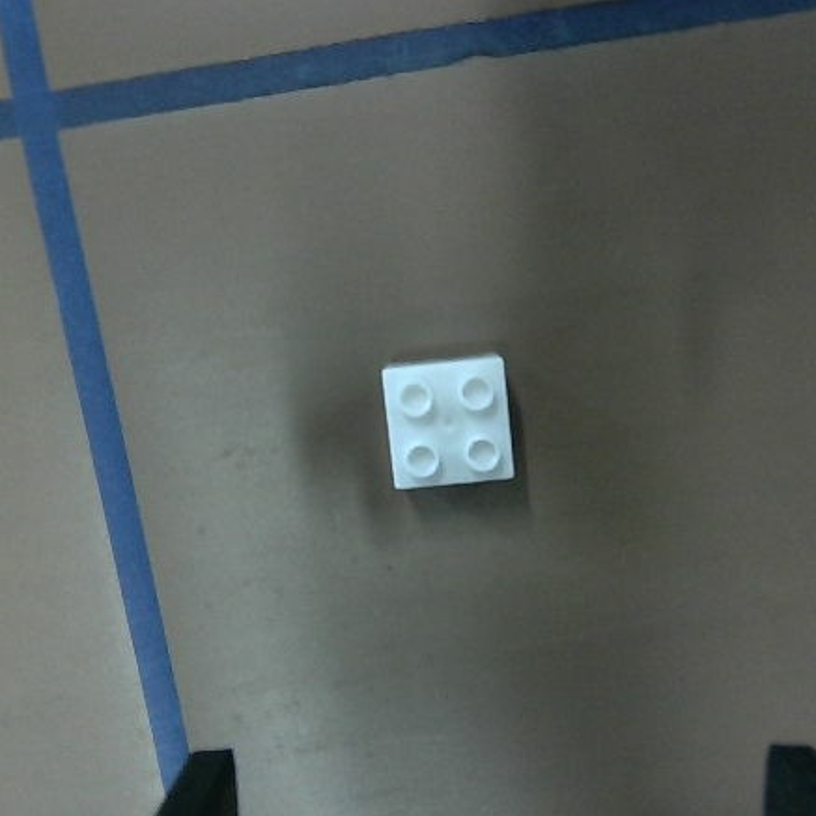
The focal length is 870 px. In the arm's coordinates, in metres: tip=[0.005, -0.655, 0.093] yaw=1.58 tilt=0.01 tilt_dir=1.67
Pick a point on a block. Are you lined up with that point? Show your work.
Block: at (450, 422)
Where the gripper would land: (480, 609)
Gap right in the picture ≈ -0.007 m
Gap up in the picture ≈ 0.056 m
Picture right, in the arm's axes = (cos(yaw), sin(yaw)) = (cos(1.58), sin(1.58)) = (-0.009, 1.000)
Picture up, in the arm's axes = (-sin(yaw), cos(yaw)) = (-1.000, -0.009)
Move = gap right * picture right + gap up * picture up = -0.007 * (-0.009, 1.000) + 0.056 * (-1.000, -0.009) = (-0.056, -0.008) m
New position = tip + move = (0.005, -0.655) + (-0.056, -0.008) = (-0.051, -0.663) m
Length of the move = sqrt((-0.056)^2 + (-0.008)^2) = 0.057 m
Lined up (within 0.02 m)? 0.057 >= 0.02, so no
